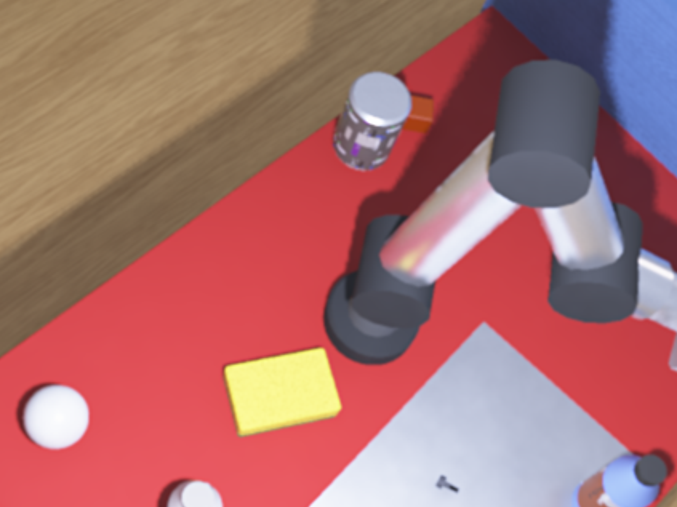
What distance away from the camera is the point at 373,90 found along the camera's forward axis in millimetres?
1305

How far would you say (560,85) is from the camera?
0.898 m

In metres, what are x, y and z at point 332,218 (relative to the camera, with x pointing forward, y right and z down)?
(1.345, -0.007, -0.042)

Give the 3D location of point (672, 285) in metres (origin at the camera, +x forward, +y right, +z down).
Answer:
(1.087, 0.324, 0.031)

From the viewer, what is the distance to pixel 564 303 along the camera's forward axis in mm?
1068

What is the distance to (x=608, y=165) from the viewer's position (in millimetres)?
1465

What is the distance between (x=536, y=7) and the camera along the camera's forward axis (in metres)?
1.487

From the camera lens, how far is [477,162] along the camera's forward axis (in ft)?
3.152

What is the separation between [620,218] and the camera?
1.059 meters

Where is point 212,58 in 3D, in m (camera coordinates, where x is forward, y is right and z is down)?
(2.437, -0.273, -0.422)

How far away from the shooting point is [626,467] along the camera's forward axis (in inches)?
45.06

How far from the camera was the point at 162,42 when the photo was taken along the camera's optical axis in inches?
95.65
